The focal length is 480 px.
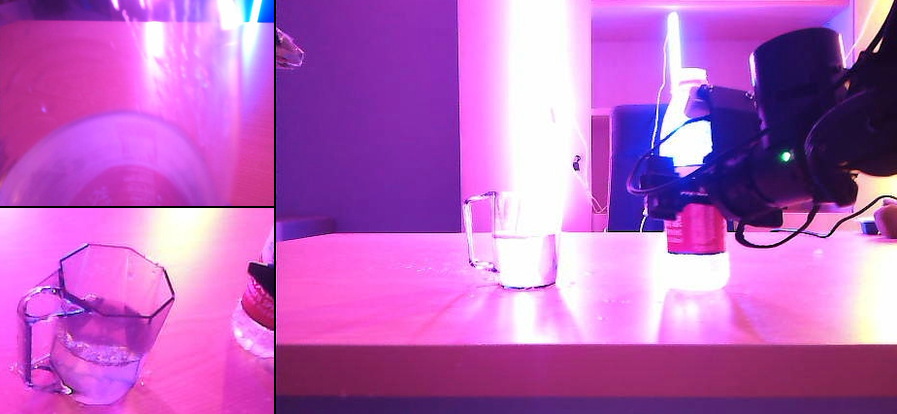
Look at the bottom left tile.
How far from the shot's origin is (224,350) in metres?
0.47

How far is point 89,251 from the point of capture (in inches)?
13.97

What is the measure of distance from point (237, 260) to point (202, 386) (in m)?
0.23

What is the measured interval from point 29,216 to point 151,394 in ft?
0.90

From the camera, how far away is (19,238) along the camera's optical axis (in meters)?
0.53

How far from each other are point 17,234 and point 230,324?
24.8 centimetres

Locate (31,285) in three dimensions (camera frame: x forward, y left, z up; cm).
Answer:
(47.1, 10.2, 2.5)

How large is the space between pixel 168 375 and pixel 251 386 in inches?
3.10

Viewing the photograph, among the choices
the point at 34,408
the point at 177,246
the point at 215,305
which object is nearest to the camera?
the point at 34,408

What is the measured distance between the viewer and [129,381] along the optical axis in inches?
14.56

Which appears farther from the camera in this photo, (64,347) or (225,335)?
(225,335)

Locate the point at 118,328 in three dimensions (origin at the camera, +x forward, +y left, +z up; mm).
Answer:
(314, 12, -11)

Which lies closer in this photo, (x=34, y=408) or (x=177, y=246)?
(x=34, y=408)

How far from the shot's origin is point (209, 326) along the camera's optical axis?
0.49 m

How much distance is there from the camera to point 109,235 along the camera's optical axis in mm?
574

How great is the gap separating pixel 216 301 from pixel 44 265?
0.19m

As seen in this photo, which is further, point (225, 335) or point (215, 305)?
point (215, 305)

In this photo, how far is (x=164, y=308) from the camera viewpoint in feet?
1.07

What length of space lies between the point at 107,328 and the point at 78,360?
0.134 ft

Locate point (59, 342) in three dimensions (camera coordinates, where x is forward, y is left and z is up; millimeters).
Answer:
(340, 55, -23)

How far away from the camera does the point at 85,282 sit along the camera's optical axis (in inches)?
14.22

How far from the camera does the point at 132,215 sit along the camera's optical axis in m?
0.62

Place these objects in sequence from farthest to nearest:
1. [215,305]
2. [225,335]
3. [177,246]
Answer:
[177,246]
[215,305]
[225,335]
